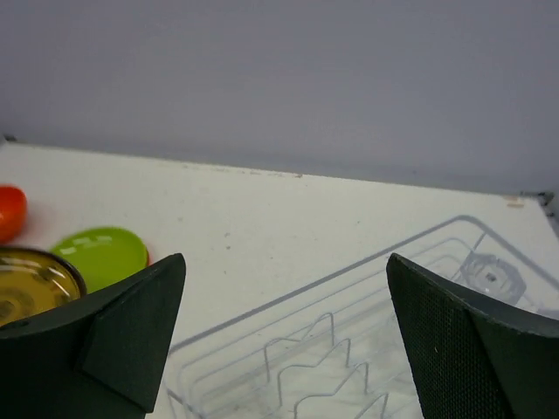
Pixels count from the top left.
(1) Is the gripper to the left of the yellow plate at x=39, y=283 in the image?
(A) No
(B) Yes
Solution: (A)
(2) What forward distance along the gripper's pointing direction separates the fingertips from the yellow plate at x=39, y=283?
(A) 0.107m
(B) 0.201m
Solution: (A)
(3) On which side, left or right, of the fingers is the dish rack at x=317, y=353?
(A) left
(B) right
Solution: (B)
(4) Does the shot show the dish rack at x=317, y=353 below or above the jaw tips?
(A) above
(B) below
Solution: (B)
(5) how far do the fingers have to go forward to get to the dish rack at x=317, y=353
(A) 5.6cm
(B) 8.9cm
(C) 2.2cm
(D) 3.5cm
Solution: (A)
